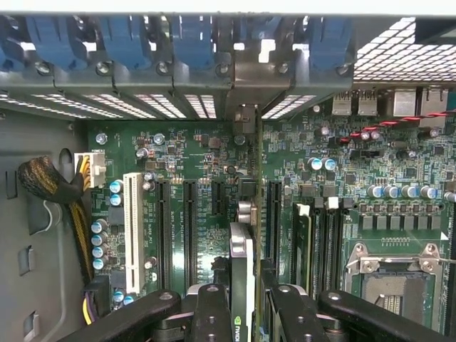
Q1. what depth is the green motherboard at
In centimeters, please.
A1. 21.1cm

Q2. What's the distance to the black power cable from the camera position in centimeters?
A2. 13.7cm

